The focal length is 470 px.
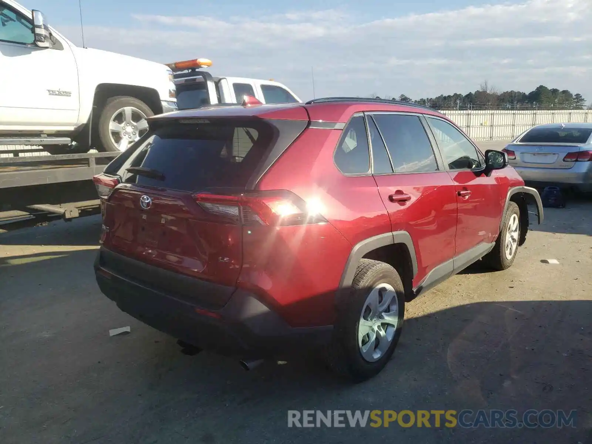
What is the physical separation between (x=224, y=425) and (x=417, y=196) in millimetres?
2014

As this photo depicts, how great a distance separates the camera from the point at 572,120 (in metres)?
31.8

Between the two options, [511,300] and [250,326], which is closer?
[250,326]

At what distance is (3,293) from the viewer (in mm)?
4820

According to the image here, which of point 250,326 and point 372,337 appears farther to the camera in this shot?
point 372,337

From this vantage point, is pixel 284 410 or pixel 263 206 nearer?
pixel 263 206

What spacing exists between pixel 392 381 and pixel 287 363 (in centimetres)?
76

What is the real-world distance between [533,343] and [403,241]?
4.76 ft

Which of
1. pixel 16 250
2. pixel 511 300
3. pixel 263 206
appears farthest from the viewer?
pixel 16 250

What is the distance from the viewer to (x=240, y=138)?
8.80 feet

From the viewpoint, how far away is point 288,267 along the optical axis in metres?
2.51

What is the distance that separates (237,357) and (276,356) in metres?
0.22

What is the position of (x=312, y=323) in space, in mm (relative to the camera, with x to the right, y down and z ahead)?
(93, 583, 2680)

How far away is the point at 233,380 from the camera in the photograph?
126 inches

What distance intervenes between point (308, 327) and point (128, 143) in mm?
4810

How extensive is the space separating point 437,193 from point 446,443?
1.79 metres

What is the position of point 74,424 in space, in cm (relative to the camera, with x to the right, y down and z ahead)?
(-130, 119, 274)

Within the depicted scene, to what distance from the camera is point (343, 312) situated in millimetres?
2824

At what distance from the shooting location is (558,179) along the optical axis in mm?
8789

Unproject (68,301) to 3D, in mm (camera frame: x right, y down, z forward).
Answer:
(-2235, 784, 4574)

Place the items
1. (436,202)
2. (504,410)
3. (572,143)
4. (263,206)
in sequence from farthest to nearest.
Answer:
(572,143), (436,202), (504,410), (263,206)

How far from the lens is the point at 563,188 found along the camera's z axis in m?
8.90

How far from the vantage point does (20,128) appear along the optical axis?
5.39 metres
